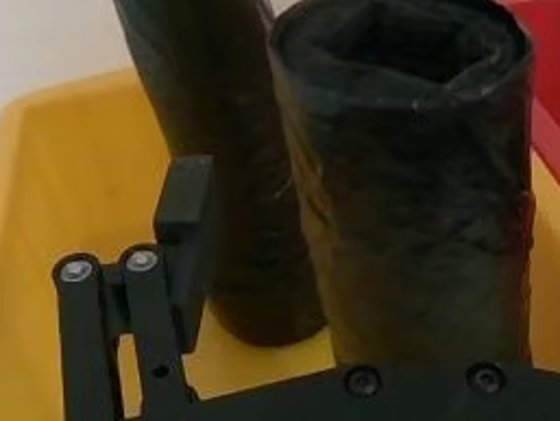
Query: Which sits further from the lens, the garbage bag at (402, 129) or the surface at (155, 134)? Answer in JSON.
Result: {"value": "surface at (155, 134)"}
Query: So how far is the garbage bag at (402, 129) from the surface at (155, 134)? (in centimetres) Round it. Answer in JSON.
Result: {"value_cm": 27}
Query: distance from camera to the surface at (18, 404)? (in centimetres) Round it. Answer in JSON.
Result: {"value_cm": 28}
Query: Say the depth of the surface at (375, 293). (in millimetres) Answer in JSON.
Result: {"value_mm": 157}
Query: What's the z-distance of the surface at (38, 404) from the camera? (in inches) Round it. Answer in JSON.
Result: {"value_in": 12}
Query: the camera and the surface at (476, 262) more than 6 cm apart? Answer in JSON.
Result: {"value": true}
